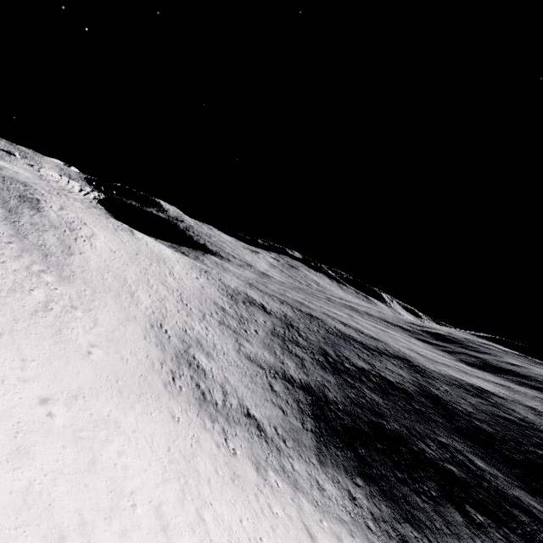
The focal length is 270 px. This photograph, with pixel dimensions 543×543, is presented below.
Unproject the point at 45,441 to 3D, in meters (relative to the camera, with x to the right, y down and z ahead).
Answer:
(-10.14, 7.63, 12.17)

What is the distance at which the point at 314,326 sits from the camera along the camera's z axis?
74750mm

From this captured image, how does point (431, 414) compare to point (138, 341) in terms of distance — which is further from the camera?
point (431, 414)

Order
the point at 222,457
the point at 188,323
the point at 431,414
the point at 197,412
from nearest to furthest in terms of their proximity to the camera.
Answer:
the point at 222,457 < the point at 197,412 < the point at 188,323 < the point at 431,414

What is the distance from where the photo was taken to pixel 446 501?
3006 cm

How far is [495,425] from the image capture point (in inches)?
1977

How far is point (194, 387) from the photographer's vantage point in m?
29.0

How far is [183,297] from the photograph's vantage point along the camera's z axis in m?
47.3

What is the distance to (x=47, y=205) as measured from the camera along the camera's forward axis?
123 ft

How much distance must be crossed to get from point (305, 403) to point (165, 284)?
29.3 metres

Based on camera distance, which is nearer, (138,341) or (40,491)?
(40,491)

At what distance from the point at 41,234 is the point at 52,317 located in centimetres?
1451

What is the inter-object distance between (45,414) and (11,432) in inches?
96.2

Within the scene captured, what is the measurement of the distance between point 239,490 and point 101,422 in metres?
11.2

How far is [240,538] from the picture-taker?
15461 mm

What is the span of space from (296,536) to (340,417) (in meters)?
22.3

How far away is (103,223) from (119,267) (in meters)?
14.6

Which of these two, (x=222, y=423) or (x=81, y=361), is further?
(x=222, y=423)

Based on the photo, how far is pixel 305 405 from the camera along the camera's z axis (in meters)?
38.7

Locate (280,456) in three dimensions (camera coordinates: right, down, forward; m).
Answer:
(0.92, 18.97, 27.91)

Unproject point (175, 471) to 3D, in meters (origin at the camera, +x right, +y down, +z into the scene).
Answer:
(-6.14, 12.74, 17.31)

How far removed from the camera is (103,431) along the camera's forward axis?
15867 mm

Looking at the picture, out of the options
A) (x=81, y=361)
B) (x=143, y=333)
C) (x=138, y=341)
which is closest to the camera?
(x=81, y=361)
